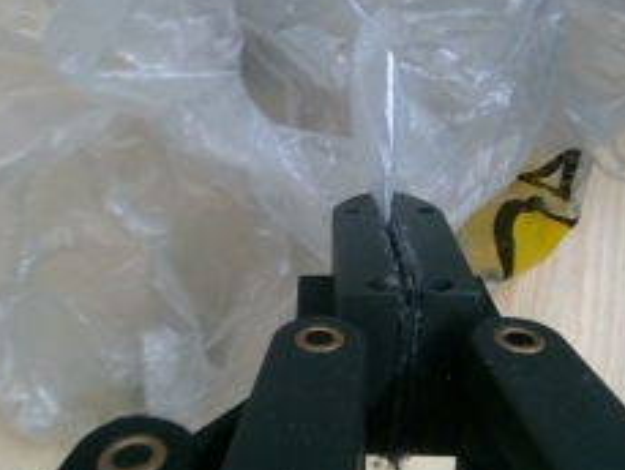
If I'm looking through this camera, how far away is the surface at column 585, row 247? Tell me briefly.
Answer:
Close to 24.0 cm.
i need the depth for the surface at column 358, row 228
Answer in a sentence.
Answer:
The surface at column 358, row 228 sits about 9.8 cm away.
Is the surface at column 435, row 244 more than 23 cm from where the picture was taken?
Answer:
no
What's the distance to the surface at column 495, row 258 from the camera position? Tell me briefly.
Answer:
20.1 cm or so.
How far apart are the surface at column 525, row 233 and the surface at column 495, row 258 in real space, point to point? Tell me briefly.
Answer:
Straight line: 1.3 cm.
